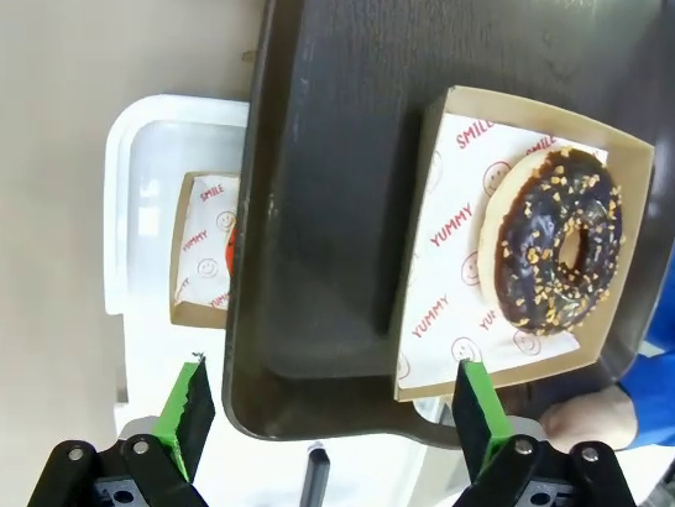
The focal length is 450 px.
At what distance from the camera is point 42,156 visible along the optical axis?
304 millimetres

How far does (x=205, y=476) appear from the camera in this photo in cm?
45.0

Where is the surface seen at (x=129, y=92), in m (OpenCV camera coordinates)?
(-0.164, -0.128, 0.312)

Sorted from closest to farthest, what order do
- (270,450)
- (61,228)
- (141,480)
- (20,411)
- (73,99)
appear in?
(141,480) → (73,99) → (61,228) → (20,411) → (270,450)

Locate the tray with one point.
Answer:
(335, 127)

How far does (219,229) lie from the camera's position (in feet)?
1.200

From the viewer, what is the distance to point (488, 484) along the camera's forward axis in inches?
3.11

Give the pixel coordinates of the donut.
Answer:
(558, 240)

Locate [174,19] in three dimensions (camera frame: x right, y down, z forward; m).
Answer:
(-0.128, -0.185, 0.304)

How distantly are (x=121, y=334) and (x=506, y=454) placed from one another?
375mm

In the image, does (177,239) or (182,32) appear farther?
(177,239)

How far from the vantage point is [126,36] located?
11.66 inches

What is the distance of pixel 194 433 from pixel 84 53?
315mm

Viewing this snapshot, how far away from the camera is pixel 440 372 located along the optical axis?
173 mm

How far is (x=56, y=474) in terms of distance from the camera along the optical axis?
7.5cm

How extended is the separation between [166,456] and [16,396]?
0.411 metres

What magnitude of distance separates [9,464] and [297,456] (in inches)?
13.79

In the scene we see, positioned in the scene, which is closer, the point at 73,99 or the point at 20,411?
the point at 73,99

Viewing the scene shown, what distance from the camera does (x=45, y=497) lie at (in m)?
0.068
